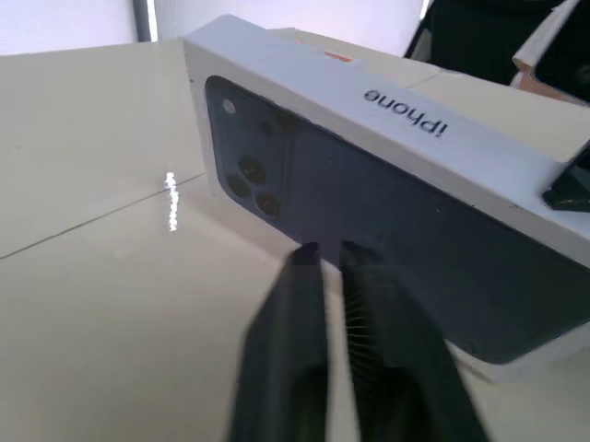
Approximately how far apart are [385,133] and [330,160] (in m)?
0.027

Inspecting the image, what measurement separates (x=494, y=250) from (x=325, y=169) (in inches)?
2.61

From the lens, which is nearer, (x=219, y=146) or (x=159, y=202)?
(x=219, y=146)

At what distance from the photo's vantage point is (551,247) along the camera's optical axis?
0.107 metres

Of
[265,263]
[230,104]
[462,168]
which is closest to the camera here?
[462,168]

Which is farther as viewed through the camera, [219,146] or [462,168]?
[219,146]

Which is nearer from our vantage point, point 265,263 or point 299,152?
point 299,152

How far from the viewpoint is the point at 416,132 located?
119 millimetres

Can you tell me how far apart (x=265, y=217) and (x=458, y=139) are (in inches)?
4.52

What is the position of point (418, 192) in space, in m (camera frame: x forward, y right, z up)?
(0.124, 0.041, 0.010)

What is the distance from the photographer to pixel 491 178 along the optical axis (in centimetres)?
10.9

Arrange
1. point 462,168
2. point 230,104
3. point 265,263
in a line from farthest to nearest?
point 265,263
point 230,104
point 462,168

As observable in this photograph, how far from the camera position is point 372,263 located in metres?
0.082

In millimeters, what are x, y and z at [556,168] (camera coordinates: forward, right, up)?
(110, 79, 17)

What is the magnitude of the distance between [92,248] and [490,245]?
205 mm

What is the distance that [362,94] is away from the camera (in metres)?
0.128

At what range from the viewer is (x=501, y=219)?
0.112m

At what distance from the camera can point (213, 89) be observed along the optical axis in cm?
15.6

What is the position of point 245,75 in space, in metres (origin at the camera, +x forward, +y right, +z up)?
(0.139, -0.020, 0.056)

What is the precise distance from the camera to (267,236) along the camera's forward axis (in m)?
0.233

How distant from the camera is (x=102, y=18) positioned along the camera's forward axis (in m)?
0.829

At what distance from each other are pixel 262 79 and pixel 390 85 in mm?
47

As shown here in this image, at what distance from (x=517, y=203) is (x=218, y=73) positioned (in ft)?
0.389
